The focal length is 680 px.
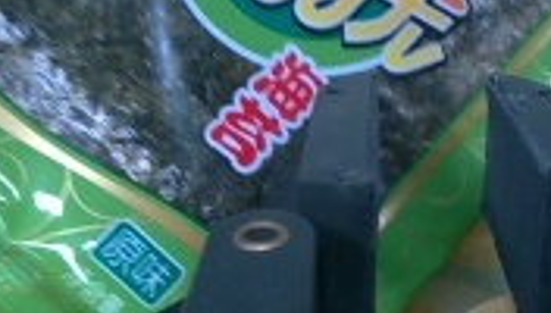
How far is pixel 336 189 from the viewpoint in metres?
0.073

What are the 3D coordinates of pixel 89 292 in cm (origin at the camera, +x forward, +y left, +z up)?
(11.6, 2.9, -2.1)

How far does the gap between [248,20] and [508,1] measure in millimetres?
52

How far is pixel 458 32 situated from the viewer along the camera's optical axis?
0.129 m

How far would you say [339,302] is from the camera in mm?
76

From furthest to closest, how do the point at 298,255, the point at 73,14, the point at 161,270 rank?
the point at 73,14 > the point at 161,270 > the point at 298,255

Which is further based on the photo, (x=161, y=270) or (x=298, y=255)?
(x=161, y=270)

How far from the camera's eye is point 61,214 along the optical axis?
131 millimetres

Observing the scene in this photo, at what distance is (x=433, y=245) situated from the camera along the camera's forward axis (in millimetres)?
118

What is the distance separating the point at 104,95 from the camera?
0.437 ft

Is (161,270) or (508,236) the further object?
(161,270)

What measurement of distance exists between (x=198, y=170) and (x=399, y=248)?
0.039m

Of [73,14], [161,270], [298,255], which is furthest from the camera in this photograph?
[73,14]

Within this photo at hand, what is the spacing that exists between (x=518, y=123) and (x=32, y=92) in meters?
0.091

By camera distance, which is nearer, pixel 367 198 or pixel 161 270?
pixel 367 198

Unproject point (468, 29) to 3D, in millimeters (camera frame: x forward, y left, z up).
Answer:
(130, -38, 25)

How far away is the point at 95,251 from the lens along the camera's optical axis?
0.407ft

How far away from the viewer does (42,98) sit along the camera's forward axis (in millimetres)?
133

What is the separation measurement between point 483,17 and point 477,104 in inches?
0.79

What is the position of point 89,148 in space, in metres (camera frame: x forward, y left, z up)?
(0.133, 0.034, 0.002)

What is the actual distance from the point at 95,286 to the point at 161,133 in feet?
0.103

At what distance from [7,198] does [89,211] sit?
15mm

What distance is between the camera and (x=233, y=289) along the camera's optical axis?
63 mm
